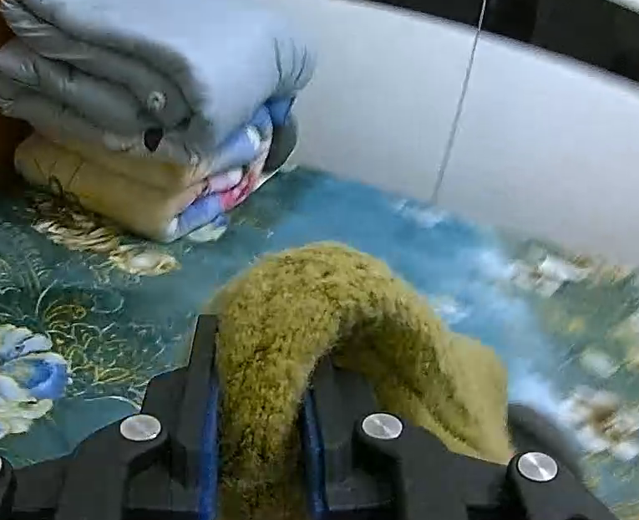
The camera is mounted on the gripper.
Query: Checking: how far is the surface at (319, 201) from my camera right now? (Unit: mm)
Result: 1302 mm
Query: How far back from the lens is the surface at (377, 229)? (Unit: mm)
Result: 1219 mm
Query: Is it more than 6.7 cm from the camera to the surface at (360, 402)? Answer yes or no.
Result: Yes
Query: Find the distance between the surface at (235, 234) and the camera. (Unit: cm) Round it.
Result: 100 cm
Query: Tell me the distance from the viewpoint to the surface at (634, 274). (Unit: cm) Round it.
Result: 138 cm
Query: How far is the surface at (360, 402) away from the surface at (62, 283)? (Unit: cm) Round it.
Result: 69 cm
